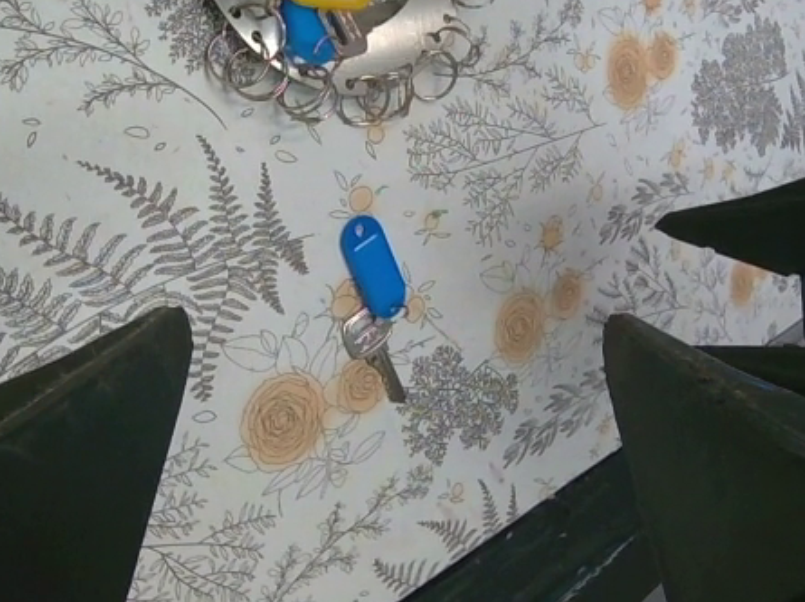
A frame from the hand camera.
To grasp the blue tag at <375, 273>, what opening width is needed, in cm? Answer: 2.2 cm.
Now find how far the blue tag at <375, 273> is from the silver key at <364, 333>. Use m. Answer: 0.028 m.
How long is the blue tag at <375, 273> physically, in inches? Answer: 1.9 in.
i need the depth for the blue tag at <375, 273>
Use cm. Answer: 31.1 cm.
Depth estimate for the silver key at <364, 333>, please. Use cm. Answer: 31.6 cm.
